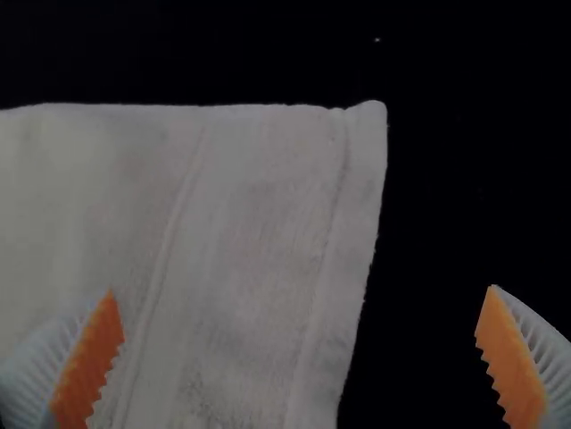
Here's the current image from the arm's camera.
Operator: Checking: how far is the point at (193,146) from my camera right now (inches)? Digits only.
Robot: 9.1
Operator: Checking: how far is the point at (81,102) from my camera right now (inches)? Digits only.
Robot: 10.8
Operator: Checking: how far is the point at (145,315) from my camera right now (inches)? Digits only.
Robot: 7.7
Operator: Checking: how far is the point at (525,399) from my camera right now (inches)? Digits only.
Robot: 3.5
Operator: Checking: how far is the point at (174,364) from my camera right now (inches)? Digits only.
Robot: 7.2
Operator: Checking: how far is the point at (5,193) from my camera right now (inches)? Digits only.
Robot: 9.9
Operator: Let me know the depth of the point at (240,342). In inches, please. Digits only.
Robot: 7.1
